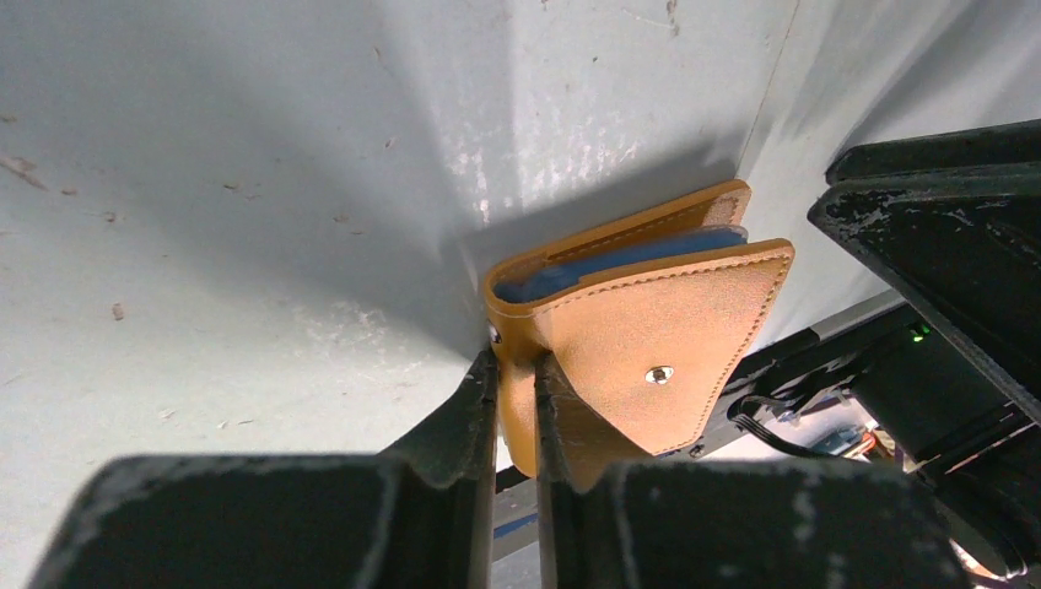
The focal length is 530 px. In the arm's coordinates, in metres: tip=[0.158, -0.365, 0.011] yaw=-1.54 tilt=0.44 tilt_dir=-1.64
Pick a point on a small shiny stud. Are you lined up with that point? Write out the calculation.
Small shiny stud: pixel (659, 374)
Where the gripper would land: (509, 345)
Gap right in the image ≈ 0.037 m
Gap up in the image ≈ -0.007 m
Image right, in the arm's axes = (cos(yaw), sin(yaw)) = (cos(-1.54), sin(-1.54)) = (0.031, -1.000)
Image up, in the arm's axes = (-sin(yaw), cos(yaw)) = (1.000, 0.031)
Move = gap right · image right + gap up · image up = 0.037 · (0.031, -1.000) + (-0.007) · (1.000, 0.031) = (-0.006, -0.037) m
Goal = tip + move = (0.158, -0.365) + (-0.006, -0.037) = (0.152, -0.402) m
Length of the move = √((-0.006)² + (-0.037)²) = 0.037 m
Lined up (within 0.02 m)? 0.037 ≥ 0.02, so no
